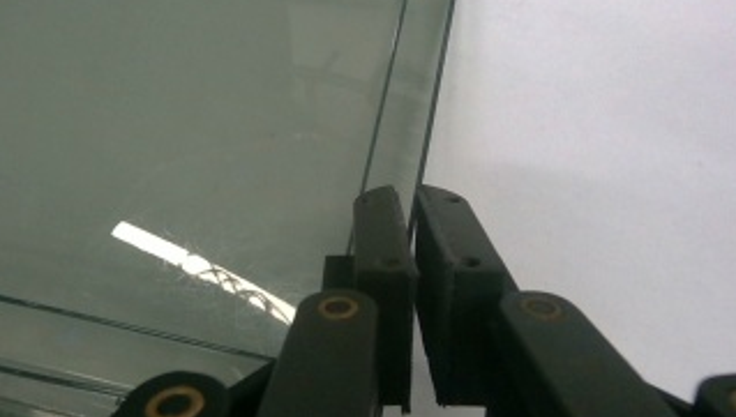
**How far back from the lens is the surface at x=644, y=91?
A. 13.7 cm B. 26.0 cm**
A. 13.7 cm

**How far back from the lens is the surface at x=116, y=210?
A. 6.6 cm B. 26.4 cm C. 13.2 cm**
C. 13.2 cm

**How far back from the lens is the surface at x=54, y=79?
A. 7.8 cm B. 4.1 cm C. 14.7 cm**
C. 14.7 cm

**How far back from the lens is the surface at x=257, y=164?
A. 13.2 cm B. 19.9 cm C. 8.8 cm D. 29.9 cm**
A. 13.2 cm

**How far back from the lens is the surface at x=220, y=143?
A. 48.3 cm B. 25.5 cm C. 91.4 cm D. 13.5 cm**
D. 13.5 cm

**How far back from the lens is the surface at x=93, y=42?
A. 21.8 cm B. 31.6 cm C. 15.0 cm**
C. 15.0 cm

